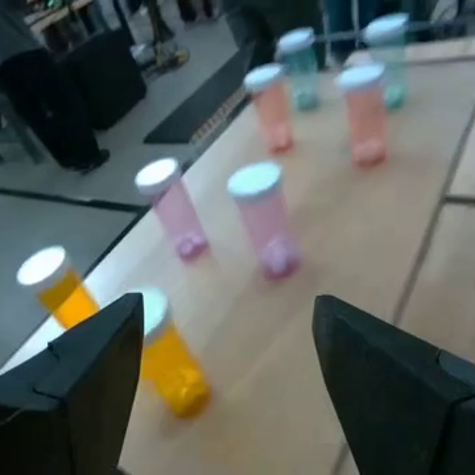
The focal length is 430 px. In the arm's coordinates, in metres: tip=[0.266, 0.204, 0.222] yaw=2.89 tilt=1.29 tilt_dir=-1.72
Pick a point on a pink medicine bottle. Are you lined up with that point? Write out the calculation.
Pink medicine bottle: pixel (360, 79)
Going straight down, the gripper lands at: (305, 470)
Offset right in the picture ≈ 0.086 m
Offset up in the picture ≈ 0.192 m
Picture right, in the arm's axes = (cos(yaw), sin(yaw)) = (cos(2.89), sin(2.89)) = (-0.969, 0.249)
Picture up, in the arm's axes = (-sin(yaw), cos(yaw)) = (-0.249, -0.969)
Move = offset right · picture right + offset up · picture up = 0.086 · (-0.969, 0.249) + 0.192 · (-0.249, -0.969) = (-0.131, -0.165) m
Target = tip + move = (0.266, 0.204) + (-0.131, -0.165) = (0.135, 0.039) m
Length of the move = √((-0.131)² + (-0.165)²) = 0.211 m
Lined up (within 0.02 m)? 0.211 ≥ 0.02, so no
